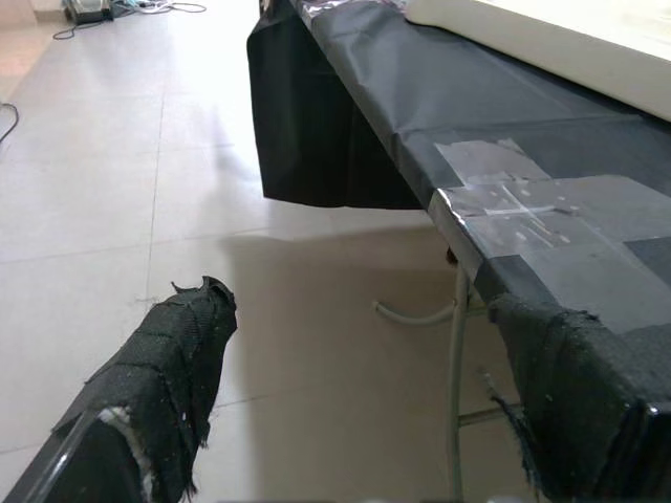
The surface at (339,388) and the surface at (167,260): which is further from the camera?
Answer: the surface at (167,260)
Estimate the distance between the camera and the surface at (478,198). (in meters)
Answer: approximately 0.218 m
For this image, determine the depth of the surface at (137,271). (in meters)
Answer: approximately 1.040 m
